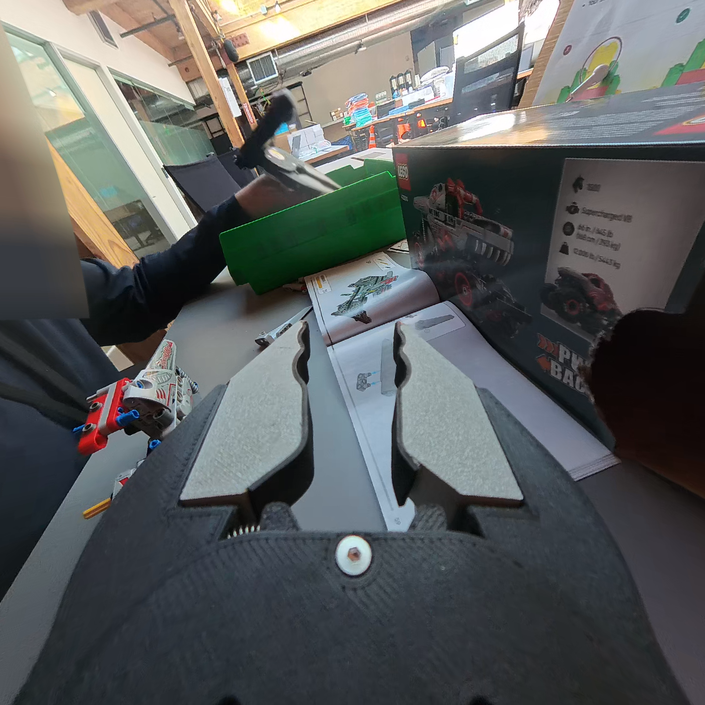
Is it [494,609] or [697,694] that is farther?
[697,694]

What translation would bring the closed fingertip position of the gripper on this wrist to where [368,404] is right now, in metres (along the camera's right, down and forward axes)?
(0.013, 0.054, 0.077)

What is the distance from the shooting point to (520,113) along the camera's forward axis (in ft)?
0.715

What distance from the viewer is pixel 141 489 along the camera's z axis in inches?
2.50

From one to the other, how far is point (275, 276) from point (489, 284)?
1.089ft

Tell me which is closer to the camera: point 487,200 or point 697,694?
point 697,694

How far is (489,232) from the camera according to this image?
187 mm

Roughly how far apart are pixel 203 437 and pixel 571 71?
1.292 feet

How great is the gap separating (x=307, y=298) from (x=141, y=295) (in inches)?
12.31

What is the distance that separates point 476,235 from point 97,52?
590.3cm

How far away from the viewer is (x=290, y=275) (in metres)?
0.459

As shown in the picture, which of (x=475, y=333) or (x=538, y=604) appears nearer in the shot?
(x=538, y=604)

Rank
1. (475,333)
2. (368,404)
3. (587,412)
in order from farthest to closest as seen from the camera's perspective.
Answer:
(475,333) > (368,404) > (587,412)

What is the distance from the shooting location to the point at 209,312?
0.471m

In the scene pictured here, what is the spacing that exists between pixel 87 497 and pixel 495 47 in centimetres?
188.0

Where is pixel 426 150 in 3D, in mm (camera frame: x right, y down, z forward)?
(55, -150, 220)

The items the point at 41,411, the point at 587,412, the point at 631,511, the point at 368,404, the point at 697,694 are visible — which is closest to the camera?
the point at 697,694

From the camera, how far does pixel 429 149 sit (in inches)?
8.59

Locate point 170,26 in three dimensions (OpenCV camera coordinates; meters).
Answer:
(-2.956, -5.311, 4.815)

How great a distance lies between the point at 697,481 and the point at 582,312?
0.292ft

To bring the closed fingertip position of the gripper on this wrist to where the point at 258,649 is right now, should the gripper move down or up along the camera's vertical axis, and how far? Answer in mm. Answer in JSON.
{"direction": "down", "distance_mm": 54}

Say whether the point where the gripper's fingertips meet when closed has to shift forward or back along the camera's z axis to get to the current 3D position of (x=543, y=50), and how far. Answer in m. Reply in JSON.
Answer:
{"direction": "forward", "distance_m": 0.129}

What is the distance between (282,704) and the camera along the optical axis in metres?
0.036

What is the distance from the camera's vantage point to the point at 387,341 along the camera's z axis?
0.872ft

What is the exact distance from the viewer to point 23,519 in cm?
22.0

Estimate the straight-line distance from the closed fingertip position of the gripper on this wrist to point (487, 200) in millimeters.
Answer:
115

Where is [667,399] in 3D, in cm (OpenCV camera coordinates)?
(13.5, 2.0, 12.7)
